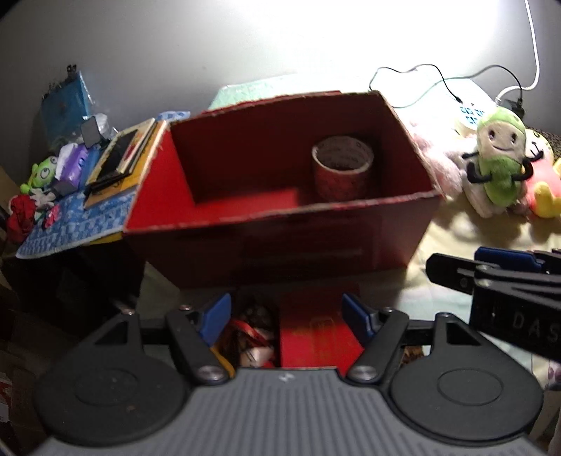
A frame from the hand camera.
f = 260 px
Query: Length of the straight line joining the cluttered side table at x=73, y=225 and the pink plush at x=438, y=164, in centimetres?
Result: 68.3 cm
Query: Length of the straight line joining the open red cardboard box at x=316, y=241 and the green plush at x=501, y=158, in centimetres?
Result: 25.2 cm
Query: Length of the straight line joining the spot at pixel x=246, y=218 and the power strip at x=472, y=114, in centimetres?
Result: 50.2 cm
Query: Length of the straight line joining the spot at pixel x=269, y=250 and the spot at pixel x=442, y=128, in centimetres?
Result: 43.1 cm
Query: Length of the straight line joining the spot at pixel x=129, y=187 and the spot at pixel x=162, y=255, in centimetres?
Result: 30.3 cm
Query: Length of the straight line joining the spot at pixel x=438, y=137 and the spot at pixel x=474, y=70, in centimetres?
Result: 55.3 cm
